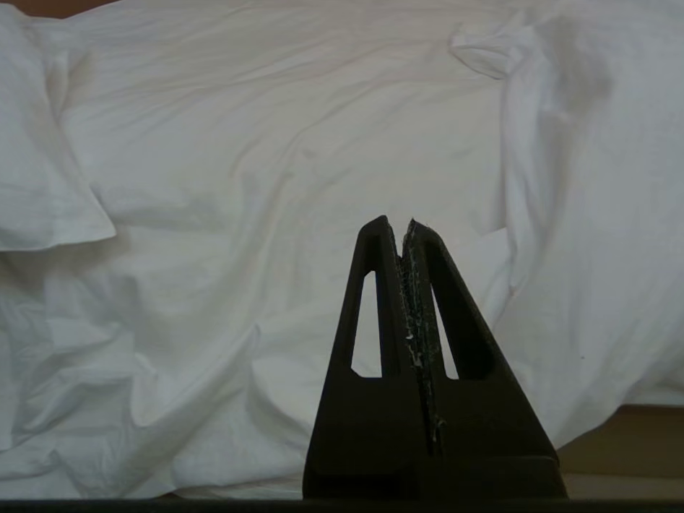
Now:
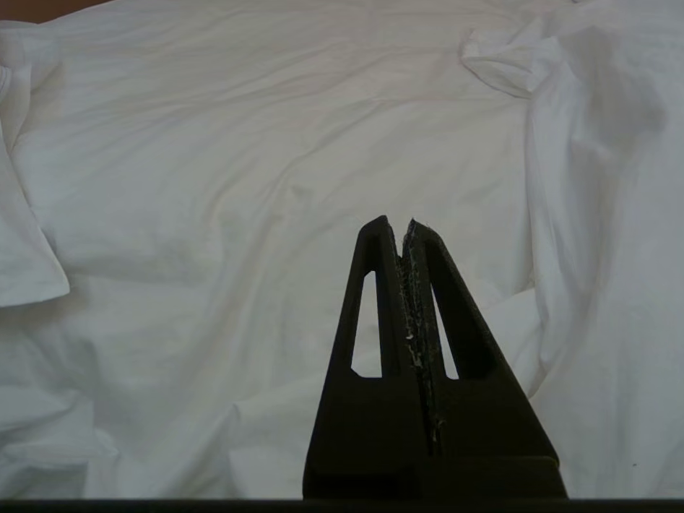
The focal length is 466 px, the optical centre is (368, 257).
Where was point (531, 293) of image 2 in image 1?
[503, 232]
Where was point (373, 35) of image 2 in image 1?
[370, 28]
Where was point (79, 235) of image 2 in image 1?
[121, 190]
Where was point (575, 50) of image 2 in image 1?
[546, 36]
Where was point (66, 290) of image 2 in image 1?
[112, 233]
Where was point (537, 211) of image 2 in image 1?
[509, 167]
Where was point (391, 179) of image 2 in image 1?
[386, 143]
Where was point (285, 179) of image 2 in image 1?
[296, 144]
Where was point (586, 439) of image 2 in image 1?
[546, 344]
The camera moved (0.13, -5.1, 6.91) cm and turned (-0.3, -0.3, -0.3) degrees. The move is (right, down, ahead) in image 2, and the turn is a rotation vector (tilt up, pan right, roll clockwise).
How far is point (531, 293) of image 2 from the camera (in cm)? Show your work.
Match in image 1: (503, 232)
Lens distortion: small
Corrected for the turn = (503, 232) rotated by (0.3, 0.3, 0.3) degrees = (506, 230)
Disparity in y = 230 − 293 = -63 px
Pixels from centre = 230 − 257 = -27 px
Depth = (focal length × move down − pixels from centre × move ahead) ÷ disparity = (466 × (-5.1) − (-27) × 6.91) ÷ (-63) = (-2376.6 − (-186.57)) ÷ (-63) = -2190.03 ÷ (-63) = 34.8 cm
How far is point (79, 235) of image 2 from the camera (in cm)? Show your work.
Match in image 1: (121, 190)
Lens distortion: small
Corrected for the turn = (121, 190) rotated by (0.3, 0.3, 0.3) degrees = (124, 186)
Disparity in y = 186 − 235 = -49 px
Pixels from centre = 186 − 257 = -71 px
Depth = (focal length × move down − pixels from centre × move ahead) ÷ disparity = (466 × (-5.1) − (-71) × 6.91) ÷ (-49) = (-2376.6 − (-490.61)) ÷ (-49) = -1885.99 ÷ (-49) = 38.5 cm
